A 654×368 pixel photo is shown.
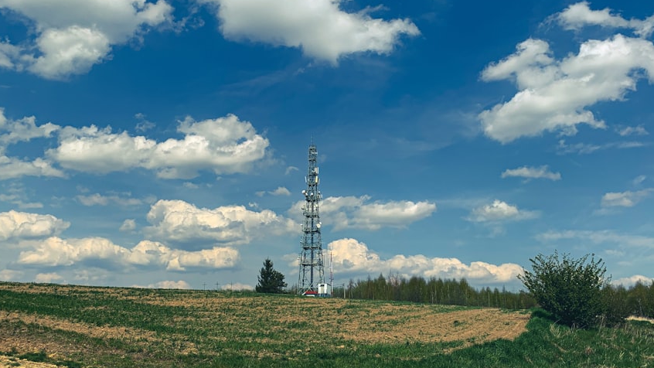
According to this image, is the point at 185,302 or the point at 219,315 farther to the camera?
the point at 185,302

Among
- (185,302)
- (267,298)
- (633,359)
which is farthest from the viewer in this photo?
(267,298)

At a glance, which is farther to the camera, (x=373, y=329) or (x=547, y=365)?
(x=373, y=329)

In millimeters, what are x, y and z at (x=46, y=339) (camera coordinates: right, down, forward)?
(-16203, 8976, 28758)

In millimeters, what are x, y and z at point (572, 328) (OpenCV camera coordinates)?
(22549, 13373, 47054)

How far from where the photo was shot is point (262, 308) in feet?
203

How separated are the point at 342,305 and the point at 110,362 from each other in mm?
49099

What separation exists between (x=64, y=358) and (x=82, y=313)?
19006 mm

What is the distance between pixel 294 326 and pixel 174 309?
1617 cm

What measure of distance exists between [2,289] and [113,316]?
881 inches

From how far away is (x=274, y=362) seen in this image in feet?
81.2

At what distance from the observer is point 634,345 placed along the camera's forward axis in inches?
1501

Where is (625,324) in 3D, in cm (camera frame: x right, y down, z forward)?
(3157, 1489, 5426)

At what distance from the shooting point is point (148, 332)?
35.6 meters

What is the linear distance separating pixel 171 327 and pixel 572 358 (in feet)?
92.1

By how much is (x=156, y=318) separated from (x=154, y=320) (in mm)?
1276

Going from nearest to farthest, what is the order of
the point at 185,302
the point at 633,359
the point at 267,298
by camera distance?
the point at 633,359 < the point at 185,302 < the point at 267,298

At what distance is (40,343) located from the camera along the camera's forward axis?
27.7 m

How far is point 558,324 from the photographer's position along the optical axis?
163 ft

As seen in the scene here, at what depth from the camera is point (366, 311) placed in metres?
64.6

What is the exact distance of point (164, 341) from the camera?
31444 mm

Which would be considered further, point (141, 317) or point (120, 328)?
point (141, 317)

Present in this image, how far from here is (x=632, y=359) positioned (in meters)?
30.6
